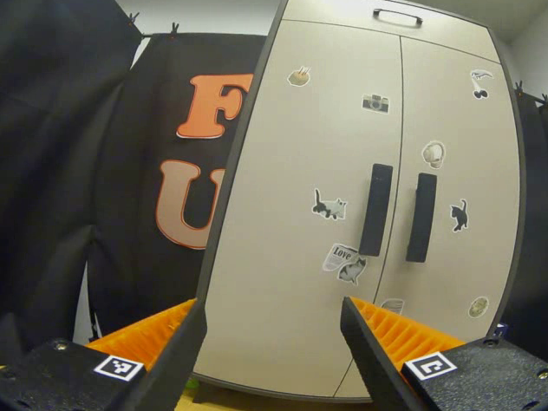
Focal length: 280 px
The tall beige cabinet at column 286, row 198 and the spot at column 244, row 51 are 83 cm apart.
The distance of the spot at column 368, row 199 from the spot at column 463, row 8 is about 200 cm.
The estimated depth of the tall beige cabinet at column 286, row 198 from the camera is 41 cm.
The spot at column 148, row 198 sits 91 cm from the camera.
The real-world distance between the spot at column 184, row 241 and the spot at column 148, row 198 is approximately 21 cm.
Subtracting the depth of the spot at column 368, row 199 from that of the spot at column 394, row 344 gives -27 cm.
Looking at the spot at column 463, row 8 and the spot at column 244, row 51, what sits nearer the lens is the spot at column 244, row 51.
